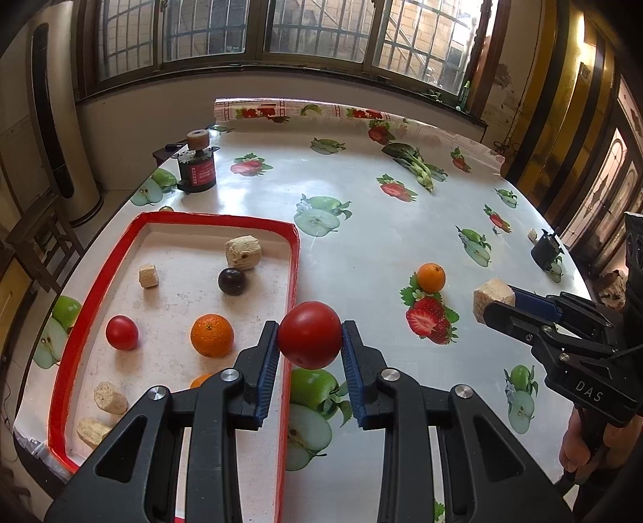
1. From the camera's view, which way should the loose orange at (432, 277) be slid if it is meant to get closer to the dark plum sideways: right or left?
Left
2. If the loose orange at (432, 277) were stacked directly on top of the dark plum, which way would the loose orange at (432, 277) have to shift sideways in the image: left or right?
Left
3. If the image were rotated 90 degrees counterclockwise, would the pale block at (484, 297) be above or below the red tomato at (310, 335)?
Above
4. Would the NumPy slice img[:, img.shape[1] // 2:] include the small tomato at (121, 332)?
No
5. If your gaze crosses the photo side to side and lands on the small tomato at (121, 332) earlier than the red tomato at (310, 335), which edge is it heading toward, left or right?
Right
